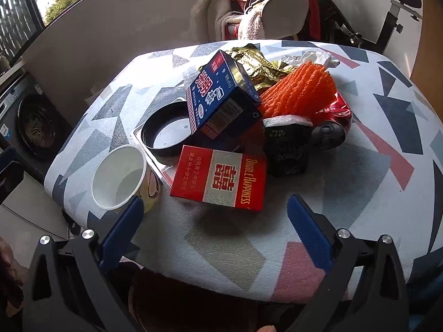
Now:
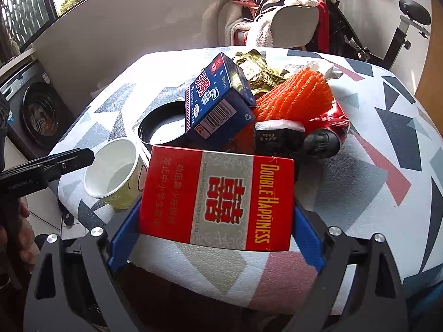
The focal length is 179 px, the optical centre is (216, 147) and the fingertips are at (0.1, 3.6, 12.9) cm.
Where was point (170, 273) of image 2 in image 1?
[189, 276]
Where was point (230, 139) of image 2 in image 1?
[238, 137]
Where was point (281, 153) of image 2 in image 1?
[290, 147]
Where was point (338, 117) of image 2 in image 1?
[340, 108]
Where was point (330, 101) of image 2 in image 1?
[333, 93]
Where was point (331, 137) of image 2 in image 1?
[336, 128]
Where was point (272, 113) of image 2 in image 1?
[279, 108]
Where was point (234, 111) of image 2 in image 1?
[240, 110]
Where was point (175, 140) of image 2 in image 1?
[181, 142]
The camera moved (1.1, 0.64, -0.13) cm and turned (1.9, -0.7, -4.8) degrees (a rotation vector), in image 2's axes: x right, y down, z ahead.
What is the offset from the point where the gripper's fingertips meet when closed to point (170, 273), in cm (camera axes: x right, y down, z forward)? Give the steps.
Same point in image 1: (189, 276)
Lens distortion: too large to triangulate
Estimated depth ~ 14.7 cm
Right of the camera ~ -4.8 cm
Down from the camera ~ 13.2 cm
From the fingertips = (right, down, depth) - fingertips = (-4.8, 13.2, 14.7) - (0.1, 3.6, 12.9) = (-4.9, 9.6, 1.8) cm
If I closed now, would that point be between the fingertips? no
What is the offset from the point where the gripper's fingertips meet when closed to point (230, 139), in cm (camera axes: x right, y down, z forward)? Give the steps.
Same point in image 1: (238, 137)
Lens distortion: small
With the camera's turn undone = (238, 137) rotated by (-1.9, 0.7, 4.8) degrees = (241, 145)
Parallax in x = 241 - 230 = 11 px
Pixels from centre = 241 - 216 = 25 px
Depth = (focal length * move right - pixels from centre * move ahead) / parallax = (179 * 1.1 - 25 * (-0.13)) / 11 = (196.9 - (-3.25)) / 11 = 200.15 / 11 = 18.2 cm
Right of the camera = (x - centre x) * depth / focal length = (230 - 216) * 18.2 / 179 = 1.4 cm
Down from the camera = (y - centre y) * depth / focal length = (139 - 147) * 18.2 / 179 = -0.8 cm
From the fingertips = (right, down, depth) - fingertips = (1.4, -0.8, 18.2) - (0.1, 3.6, 12.9) = (1.3, -4.4, 5.3) cm
If I closed now, would that point be between the fingertips? no
